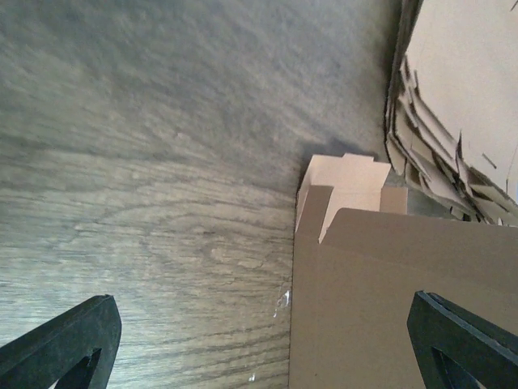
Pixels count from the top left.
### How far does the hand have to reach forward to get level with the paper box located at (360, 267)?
about 3.4 inches

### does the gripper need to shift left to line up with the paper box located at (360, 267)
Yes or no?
no

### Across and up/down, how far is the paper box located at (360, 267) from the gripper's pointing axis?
right by 2.4 inches / down by 2.0 inches

